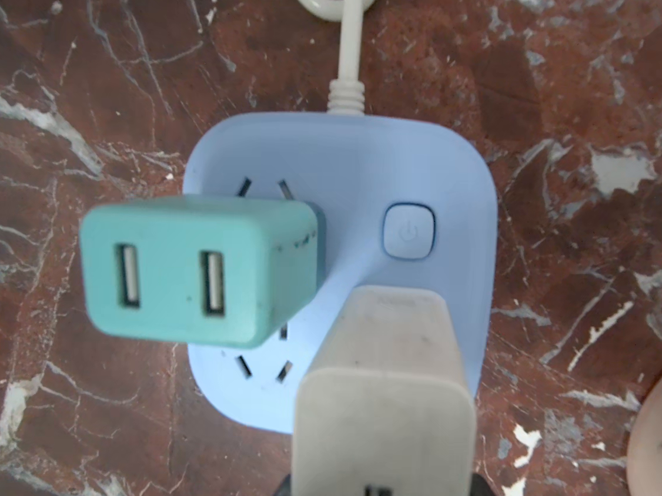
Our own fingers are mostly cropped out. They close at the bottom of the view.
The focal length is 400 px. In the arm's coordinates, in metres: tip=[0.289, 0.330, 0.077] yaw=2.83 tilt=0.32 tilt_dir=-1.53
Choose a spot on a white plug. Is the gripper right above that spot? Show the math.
White plug: pixel (383, 449)
Going straight down, the gripper lands at: (373, 492)
Error right in the image ≈ 0.004 m
Error up in the image ≈ 0.024 m
Image right, in the arm's axes = (cos(yaw), sin(yaw)) = (cos(2.83), sin(2.83)) = (-0.952, 0.307)
Image up, in the arm's axes = (-sin(yaw), cos(yaw)) = (-0.307, -0.952)
Move = error right × image right + error up × image up = 0.004 × (-0.952, 0.307) + 0.024 × (-0.307, -0.952) = (-0.011, -0.022) m
New position = tip + move = (0.289, 0.330) + (-0.011, -0.022) = (0.278, 0.308) m
Distance to move = √((-0.011)² + (-0.022)²) = 0.025 m
Lined up (within 0.02 m)? 0.025 ≥ 0.02, so no
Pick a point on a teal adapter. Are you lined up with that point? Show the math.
Teal adapter: pixel (202, 270)
Going straight down, the gripper lands at: (373, 492)
Error right in the image ≈ -0.033 m
Error up in the image ≈ 0.051 m
Image right, in the arm's axes = (cos(yaw), sin(yaw)) = (cos(2.83), sin(2.83)) = (-0.952, 0.307)
Image up, in the arm's axes = (-sin(yaw), cos(yaw)) = (-0.307, -0.952)
Move = error right × image right + error up × image up = -0.033 × (-0.952, 0.307) + 0.051 × (-0.307, -0.952) = (0.016, -0.059) m
New position = tip + move = (0.289, 0.330) + (0.016, -0.059) = (0.305, 0.271) m
Distance to move = √(0.016² + (-0.059)²) = 0.061 m
Lined up (within 0.02 m)? 0.061 ≥ 0.02, so no
